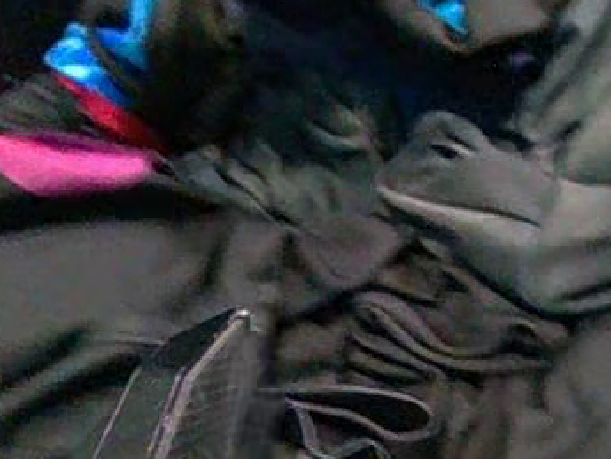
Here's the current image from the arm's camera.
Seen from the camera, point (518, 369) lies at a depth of 0.172 metres.
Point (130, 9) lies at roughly 0.233 metres from the camera.
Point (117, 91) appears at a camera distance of 0.247 metres.
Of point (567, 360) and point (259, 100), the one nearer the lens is point (567, 360).
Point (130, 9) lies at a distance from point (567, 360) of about 0.168 metres.
